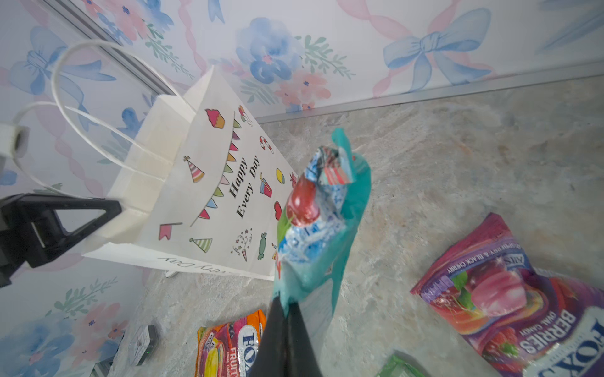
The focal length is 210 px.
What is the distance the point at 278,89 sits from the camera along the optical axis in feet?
1.761

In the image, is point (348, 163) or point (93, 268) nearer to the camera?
point (348, 163)

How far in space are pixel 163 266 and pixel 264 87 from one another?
44.8 cm

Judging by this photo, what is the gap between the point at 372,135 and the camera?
1.381 ft

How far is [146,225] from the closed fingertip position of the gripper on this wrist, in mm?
161

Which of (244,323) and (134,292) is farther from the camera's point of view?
(134,292)

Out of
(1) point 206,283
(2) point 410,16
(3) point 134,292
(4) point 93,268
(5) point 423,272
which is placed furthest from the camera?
(3) point 134,292

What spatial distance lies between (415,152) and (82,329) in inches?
34.23

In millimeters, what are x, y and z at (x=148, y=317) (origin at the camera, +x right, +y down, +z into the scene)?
(-348, 307, 538)

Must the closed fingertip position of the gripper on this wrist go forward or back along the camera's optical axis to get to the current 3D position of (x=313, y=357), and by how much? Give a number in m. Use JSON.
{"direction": "back", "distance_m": 0.032}

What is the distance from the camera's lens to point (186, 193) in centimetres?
21.9

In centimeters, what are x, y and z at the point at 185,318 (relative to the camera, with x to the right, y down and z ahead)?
(-22.7, 27.6, 47.8)

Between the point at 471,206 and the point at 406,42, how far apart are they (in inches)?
10.63

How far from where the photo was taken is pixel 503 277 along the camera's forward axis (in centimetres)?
22.1

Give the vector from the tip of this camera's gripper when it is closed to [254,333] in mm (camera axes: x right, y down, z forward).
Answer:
(-53, 186, 272)

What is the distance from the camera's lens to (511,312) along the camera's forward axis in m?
0.208

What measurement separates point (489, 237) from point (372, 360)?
207 millimetres

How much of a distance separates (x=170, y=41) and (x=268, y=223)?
490mm

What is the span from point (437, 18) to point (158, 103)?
42.3 cm

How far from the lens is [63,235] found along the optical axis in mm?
240

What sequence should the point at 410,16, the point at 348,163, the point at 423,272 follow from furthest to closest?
the point at 410,16 > the point at 423,272 > the point at 348,163

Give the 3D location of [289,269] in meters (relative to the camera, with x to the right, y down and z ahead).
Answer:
(0.001, 0.030, 0.084)

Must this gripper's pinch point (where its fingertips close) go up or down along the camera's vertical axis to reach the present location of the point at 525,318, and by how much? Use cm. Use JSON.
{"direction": "down", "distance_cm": 6.6}

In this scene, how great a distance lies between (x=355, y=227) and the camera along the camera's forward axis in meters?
0.087

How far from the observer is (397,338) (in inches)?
11.12

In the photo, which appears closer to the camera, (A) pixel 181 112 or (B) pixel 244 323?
(A) pixel 181 112

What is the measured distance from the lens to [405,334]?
0.280 meters
